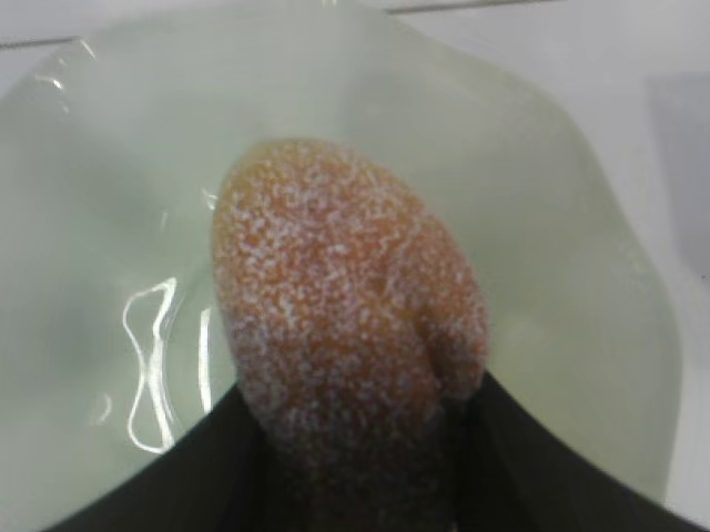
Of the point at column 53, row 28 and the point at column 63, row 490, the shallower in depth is the point at column 63, row 490.
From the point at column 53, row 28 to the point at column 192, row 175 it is 3.4 inches.
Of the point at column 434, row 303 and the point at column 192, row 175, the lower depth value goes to the point at column 434, row 303.
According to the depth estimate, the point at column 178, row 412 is 6.9 inches from the camera.
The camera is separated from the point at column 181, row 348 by 7.1 inches.
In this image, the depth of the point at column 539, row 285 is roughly 6.8 inches.
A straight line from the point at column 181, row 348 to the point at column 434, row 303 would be 4.5 inches long.
